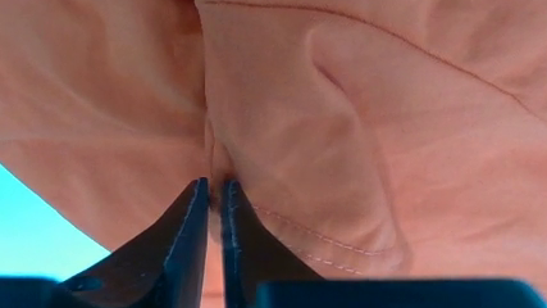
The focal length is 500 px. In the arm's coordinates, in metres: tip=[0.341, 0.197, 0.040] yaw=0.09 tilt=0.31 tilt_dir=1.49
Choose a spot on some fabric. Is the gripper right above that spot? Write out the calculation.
Fabric: at (396, 42)
Where the gripper would land: (214, 171)
Offset right in the picture ≈ 0.052 m
Offset up in the picture ≈ 0.041 m
Picture right, in the arm's axes = (cos(yaw), sin(yaw)) = (cos(0.09), sin(0.09)) = (0.996, 0.090)
Picture up, in the arm's axes = (-sin(yaw), cos(yaw)) = (-0.090, 0.996)
Move = offset right × picture right + offset up × picture up = 0.052 × (0.996, 0.090) + 0.041 × (-0.090, 0.996) = (0.048, 0.046) m
Target = tip + move = (0.341, 0.197) + (0.048, 0.046) = (0.389, 0.243) m
Length of the move = √(0.048² + 0.046²) = 0.066 m
Lined up (within 0.02 m)? 0.066 ≥ 0.02, so no
